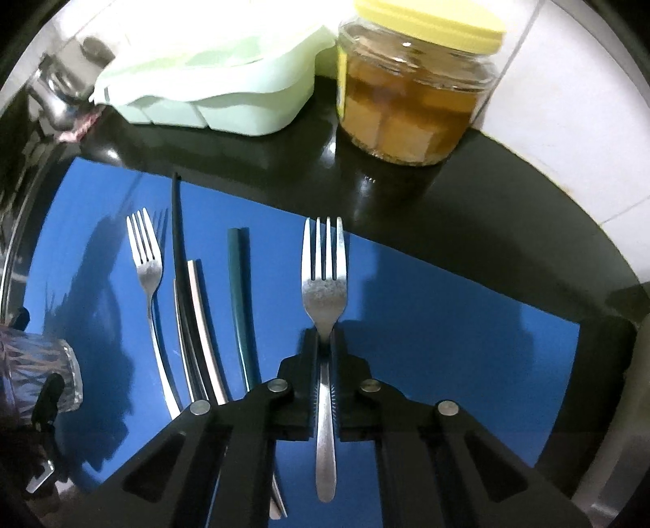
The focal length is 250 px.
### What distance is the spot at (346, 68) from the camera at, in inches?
3.9

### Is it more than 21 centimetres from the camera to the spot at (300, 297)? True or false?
False

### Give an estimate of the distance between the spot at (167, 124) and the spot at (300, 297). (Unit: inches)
7.9

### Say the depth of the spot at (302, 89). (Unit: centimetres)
12.9

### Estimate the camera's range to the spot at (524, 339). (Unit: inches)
4.9

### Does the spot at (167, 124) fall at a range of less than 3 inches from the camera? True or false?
False

